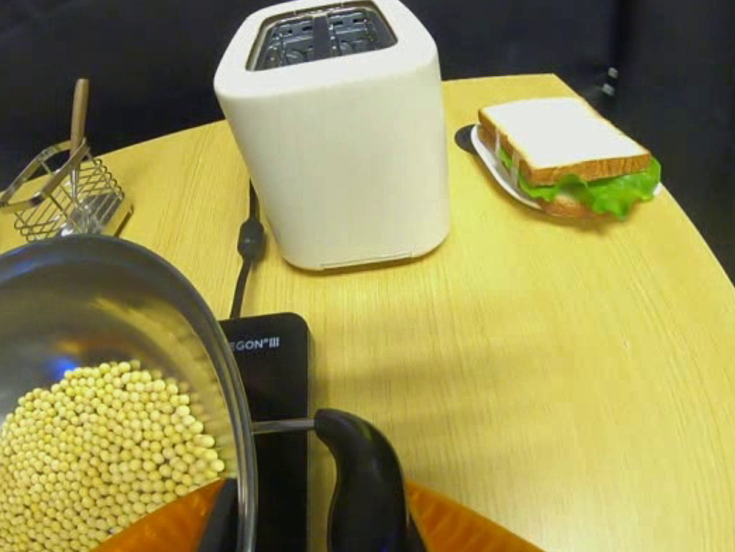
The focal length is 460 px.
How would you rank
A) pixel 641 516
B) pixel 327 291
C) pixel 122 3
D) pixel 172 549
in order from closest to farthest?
pixel 172 549 → pixel 641 516 → pixel 327 291 → pixel 122 3

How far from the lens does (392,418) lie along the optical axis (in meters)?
0.241

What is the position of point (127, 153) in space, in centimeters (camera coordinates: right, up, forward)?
(-31.9, 19.3, 52.9)

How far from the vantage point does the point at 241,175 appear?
43.2 centimetres

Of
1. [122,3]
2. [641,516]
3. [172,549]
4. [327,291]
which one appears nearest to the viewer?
[172,549]

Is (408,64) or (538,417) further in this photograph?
(538,417)

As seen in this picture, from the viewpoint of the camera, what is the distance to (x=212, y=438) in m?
0.180

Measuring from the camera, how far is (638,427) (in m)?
0.210

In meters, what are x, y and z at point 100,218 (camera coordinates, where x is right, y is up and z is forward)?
(-0.256, 0.067, 0.381)

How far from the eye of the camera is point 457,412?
0.238 metres

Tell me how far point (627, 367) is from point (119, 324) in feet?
0.950

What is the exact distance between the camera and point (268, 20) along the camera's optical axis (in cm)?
29.6

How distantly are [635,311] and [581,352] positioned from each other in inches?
2.11

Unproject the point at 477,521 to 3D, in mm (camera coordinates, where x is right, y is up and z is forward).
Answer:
(33, -77, 107)

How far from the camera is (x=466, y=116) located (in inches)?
16.65

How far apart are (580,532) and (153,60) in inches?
29.60

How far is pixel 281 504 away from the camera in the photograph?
17.3cm

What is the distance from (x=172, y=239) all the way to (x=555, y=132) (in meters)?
0.343

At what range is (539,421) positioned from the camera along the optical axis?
0.226 meters

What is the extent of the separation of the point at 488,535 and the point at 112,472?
17.8 cm

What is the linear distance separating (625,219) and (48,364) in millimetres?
415

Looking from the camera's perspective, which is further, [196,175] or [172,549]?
[196,175]
